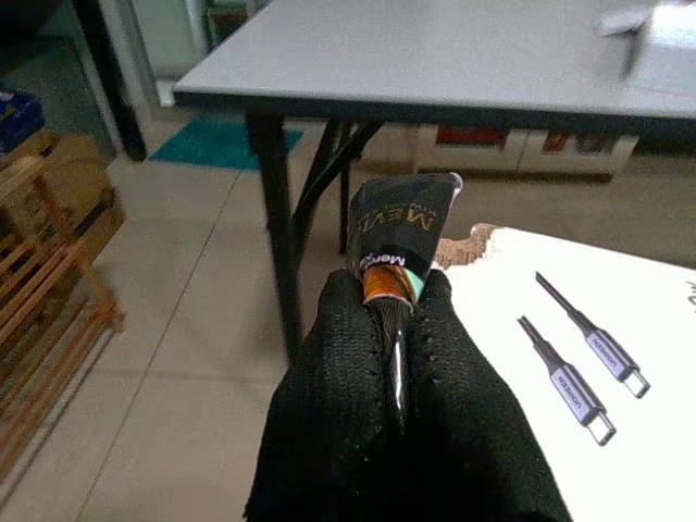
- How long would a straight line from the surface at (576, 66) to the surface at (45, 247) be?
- 1.073 metres
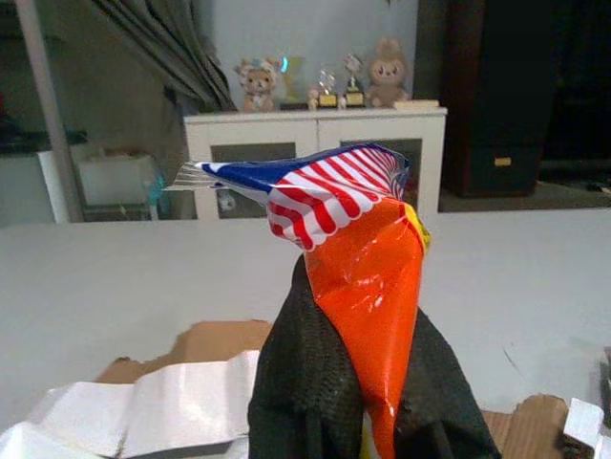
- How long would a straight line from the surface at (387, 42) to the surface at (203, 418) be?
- 1.268 metres
